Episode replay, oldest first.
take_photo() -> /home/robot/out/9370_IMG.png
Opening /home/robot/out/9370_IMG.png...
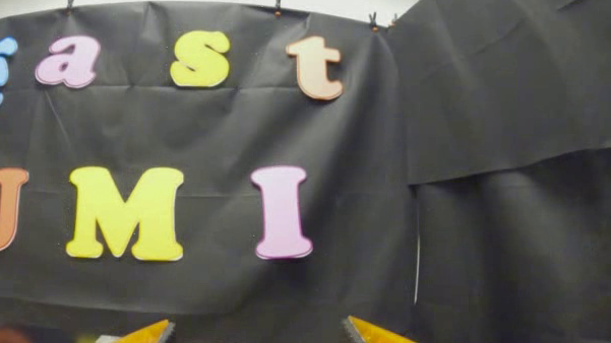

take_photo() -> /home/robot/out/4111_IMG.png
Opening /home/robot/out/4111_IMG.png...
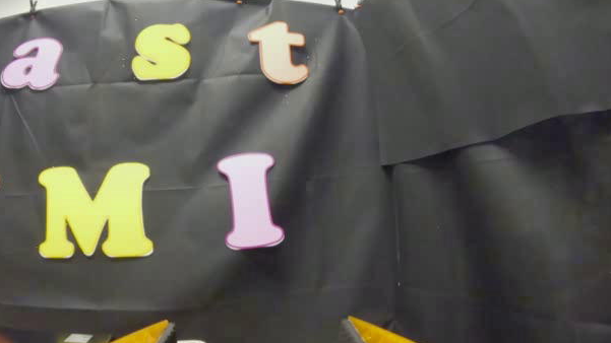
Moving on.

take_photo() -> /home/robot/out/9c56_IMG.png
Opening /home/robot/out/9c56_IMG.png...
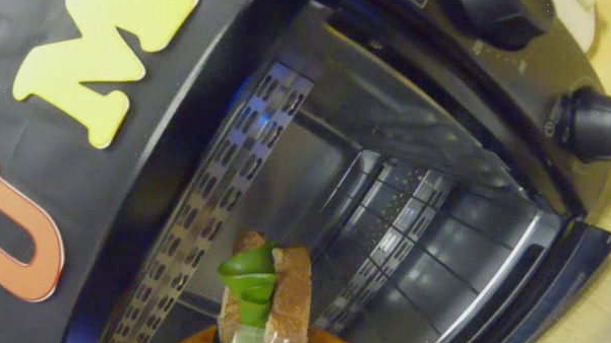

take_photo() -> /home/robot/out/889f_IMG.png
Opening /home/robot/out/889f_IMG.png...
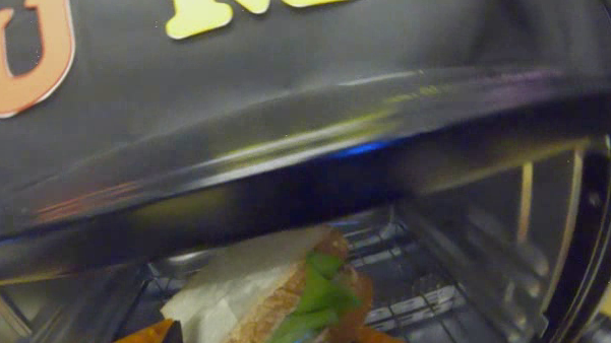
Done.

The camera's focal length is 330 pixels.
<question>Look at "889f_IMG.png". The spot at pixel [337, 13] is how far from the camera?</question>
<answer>486 millimeters</answer>
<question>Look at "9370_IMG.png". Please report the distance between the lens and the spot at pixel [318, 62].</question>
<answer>1095 millimeters</answer>
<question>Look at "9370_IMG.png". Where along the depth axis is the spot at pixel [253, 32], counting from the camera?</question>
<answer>1071 millimeters</answer>
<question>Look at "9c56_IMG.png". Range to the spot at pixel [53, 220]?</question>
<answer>456 millimeters</answer>
